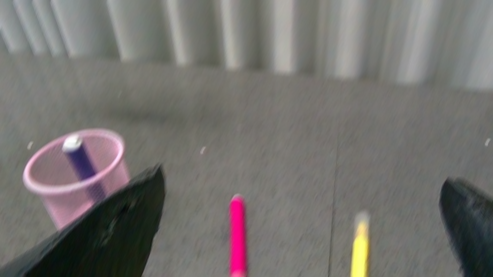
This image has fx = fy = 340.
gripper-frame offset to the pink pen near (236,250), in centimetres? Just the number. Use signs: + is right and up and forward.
[-4.7, -21.9, 14.4]

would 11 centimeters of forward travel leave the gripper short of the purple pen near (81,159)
yes

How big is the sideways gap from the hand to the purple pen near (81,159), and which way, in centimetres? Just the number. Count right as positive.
-18.8

